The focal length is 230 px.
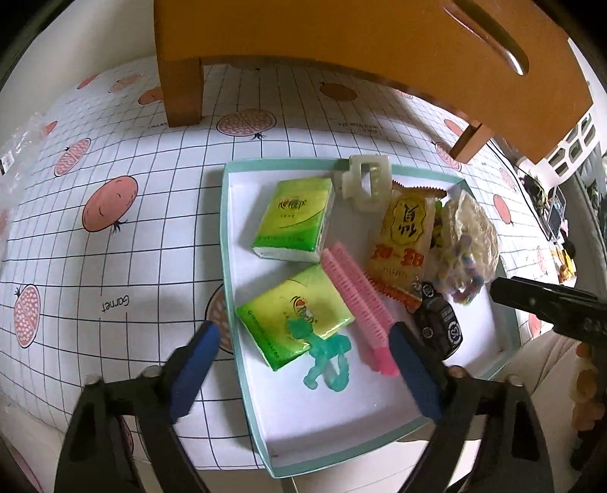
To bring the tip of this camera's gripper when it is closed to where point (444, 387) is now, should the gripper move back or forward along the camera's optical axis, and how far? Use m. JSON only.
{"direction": "back", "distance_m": 0.072}

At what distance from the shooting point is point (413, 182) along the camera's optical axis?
240mm

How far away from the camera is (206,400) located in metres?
0.132

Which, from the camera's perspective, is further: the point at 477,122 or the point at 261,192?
the point at 477,122

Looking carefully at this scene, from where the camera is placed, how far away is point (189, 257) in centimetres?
16.7

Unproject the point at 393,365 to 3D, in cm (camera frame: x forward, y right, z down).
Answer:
(14.9, 6.6, 7.7)

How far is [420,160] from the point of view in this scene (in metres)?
0.280

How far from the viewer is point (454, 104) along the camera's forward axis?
204 millimetres

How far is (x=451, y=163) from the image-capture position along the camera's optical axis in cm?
30.4

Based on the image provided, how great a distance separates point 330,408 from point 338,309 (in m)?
0.076

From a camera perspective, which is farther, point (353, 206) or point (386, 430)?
point (353, 206)

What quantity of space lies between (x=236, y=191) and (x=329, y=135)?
14.2 cm

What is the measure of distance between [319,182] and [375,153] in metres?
0.139

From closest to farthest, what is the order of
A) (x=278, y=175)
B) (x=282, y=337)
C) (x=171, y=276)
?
(x=282, y=337)
(x=171, y=276)
(x=278, y=175)

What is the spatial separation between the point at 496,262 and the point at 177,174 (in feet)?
1.102

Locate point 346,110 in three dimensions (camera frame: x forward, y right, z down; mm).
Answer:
(288, 65, -220)

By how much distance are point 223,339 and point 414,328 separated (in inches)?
6.07

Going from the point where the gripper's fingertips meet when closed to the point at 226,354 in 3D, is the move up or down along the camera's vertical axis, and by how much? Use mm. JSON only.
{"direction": "down", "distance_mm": 31}

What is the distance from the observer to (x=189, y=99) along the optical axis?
7.31 inches

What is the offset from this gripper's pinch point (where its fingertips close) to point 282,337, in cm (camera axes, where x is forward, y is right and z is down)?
(0.4, -1.2, 1.1)

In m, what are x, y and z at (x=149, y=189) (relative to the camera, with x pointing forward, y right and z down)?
(0.180, -0.146, -0.068)

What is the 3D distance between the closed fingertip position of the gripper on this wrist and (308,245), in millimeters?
48

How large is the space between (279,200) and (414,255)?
108 mm

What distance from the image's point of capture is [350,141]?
257 mm

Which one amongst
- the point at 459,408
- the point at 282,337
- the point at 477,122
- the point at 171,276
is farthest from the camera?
the point at 477,122

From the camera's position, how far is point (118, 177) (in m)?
0.177

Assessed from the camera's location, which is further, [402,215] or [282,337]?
[402,215]
